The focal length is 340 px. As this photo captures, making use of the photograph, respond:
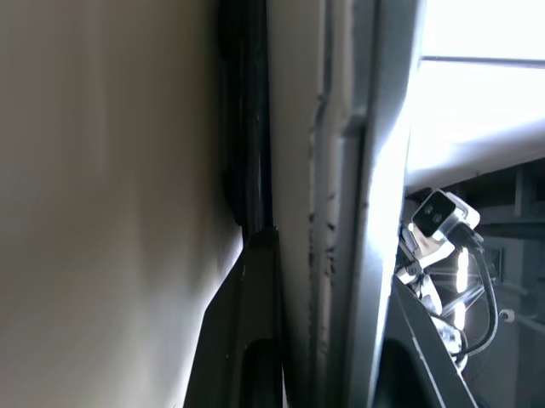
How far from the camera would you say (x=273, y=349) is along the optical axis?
60 millimetres

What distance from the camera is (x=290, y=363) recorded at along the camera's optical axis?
0.208 ft

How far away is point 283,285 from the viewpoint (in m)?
0.068

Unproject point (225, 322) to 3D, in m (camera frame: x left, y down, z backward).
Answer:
(0.009, 0.022, -0.064)

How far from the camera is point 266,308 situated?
0.211 ft

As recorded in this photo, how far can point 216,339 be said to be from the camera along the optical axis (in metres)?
0.061

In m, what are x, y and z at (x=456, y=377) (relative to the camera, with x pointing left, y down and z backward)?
(-0.032, 0.030, -0.058)

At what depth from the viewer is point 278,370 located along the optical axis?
60 millimetres

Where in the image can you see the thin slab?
(332,212)

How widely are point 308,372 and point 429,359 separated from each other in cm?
2.2

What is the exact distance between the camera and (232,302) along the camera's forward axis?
2.63 inches

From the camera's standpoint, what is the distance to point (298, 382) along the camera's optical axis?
0.062m
